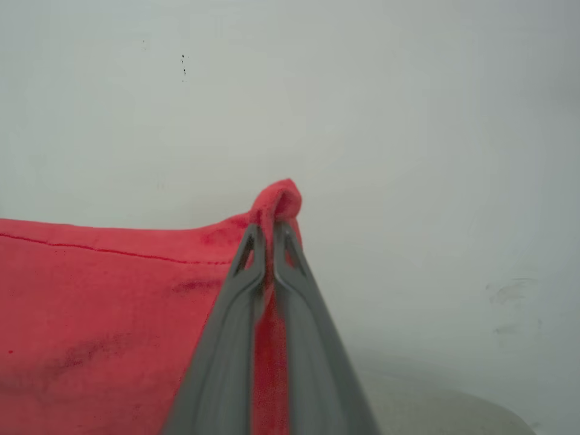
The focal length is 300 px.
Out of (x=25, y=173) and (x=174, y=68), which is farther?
(x=25, y=173)

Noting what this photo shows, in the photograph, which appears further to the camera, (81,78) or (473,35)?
(81,78)

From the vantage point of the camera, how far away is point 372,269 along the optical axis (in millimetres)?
628

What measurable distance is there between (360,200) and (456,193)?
163 mm

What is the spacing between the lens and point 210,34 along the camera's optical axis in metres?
0.52

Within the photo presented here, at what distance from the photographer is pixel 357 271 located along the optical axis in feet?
2.09

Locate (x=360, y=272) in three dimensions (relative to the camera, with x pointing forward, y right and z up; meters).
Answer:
(0.637, 0.146, -0.116)

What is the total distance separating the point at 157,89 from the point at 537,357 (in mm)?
952

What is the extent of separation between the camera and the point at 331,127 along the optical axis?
542mm

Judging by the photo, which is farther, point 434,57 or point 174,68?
point 174,68

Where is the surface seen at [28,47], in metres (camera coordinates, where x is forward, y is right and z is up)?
(0.605, -0.598, 0.392)

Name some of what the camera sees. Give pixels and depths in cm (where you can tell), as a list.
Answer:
- garment (31, 301)
- plain pale wall (364, 120): 52.7 cm

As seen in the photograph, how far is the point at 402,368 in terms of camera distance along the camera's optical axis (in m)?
0.70

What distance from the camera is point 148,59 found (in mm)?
562

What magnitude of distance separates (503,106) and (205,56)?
0.51 metres

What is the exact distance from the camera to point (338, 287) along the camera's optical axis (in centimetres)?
66.0

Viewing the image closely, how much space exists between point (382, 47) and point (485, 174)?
10.75 inches

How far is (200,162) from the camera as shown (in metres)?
0.62
